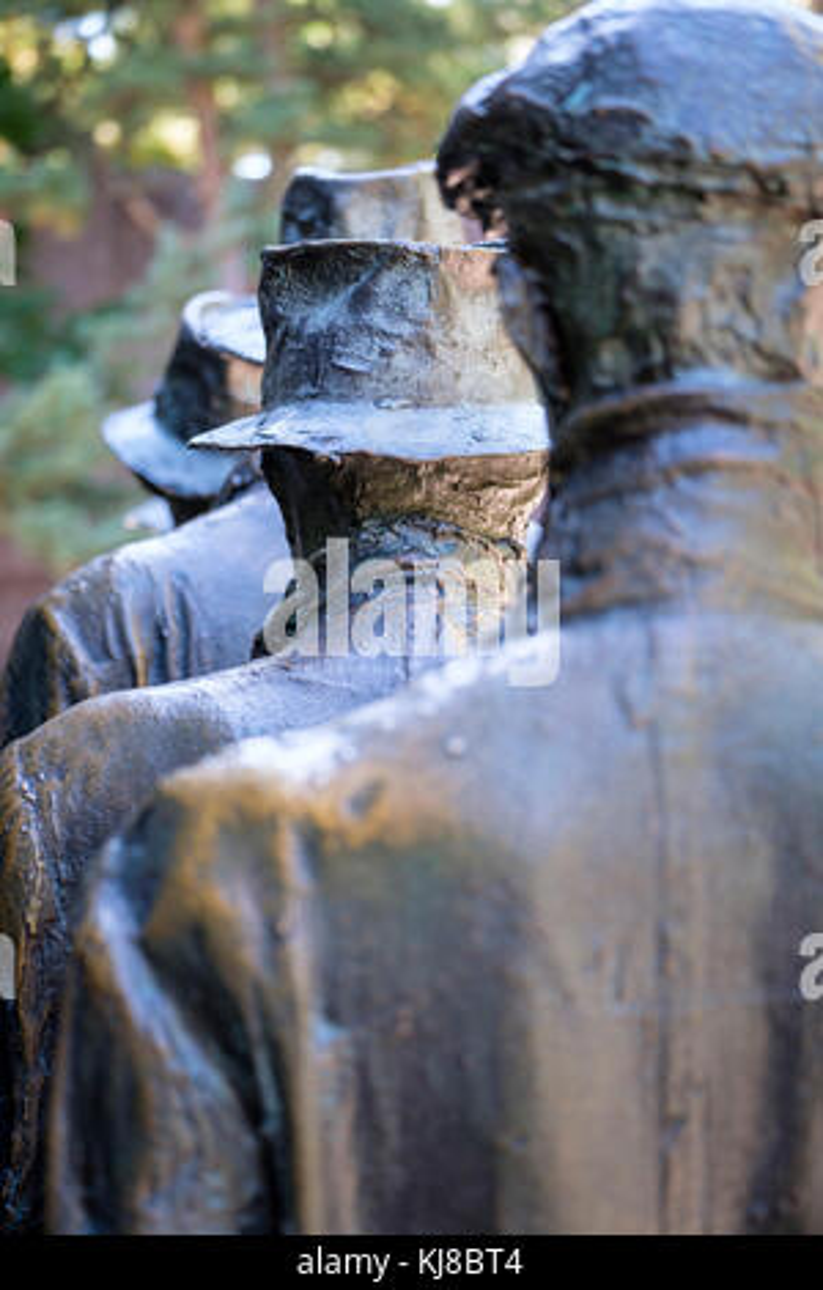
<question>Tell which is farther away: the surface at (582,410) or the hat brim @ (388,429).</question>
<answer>hat brim @ (388,429)</answer>
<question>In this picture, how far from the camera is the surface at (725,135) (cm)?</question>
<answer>152</answer>
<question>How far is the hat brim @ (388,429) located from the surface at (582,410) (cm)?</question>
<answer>56</answer>
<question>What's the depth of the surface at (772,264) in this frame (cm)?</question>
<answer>154</answer>
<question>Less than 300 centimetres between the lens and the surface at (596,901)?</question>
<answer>yes</answer>
